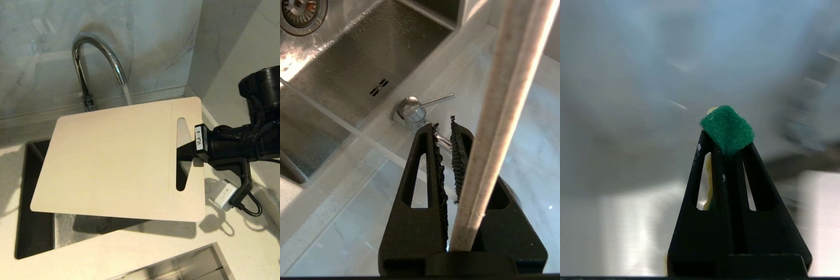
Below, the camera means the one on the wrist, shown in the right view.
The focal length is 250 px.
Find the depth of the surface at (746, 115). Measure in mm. Somewhere near 603mm.
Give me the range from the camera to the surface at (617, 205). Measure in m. It's about 0.550m away.
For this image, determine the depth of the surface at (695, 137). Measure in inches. Looks like 24.4in.
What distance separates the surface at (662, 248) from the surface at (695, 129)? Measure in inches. About 11.0in, straight-line.
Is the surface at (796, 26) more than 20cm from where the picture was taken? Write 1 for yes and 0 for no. 1
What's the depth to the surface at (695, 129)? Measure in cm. Somewhere near 62.2cm.
